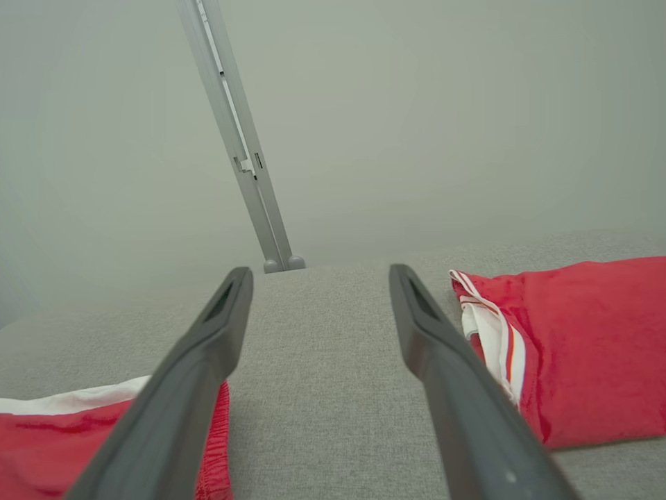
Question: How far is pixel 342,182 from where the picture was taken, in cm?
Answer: 77.0 centimeters

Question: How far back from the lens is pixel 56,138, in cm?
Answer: 76.9 centimeters

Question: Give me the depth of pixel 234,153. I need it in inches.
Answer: 29.9 inches

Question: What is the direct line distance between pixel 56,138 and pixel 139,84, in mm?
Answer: 274 millimeters

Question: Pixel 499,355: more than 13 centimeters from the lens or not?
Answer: yes

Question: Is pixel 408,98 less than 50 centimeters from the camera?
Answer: no

